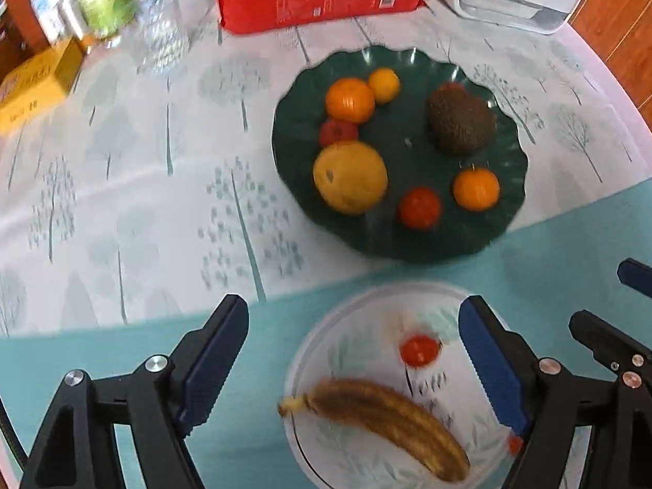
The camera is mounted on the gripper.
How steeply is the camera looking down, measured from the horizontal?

Approx. 73 degrees.

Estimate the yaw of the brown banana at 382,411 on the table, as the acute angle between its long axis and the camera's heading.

Approx. 67 degrees.

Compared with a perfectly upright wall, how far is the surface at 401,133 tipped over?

Approx. 89 degrees.

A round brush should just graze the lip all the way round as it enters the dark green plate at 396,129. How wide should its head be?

Approx. 22.3 centimetres.

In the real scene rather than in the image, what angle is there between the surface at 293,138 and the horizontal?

Approx. 20 degrees.

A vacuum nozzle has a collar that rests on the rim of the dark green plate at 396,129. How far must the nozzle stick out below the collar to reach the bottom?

Approx. 1.9 centimetres.

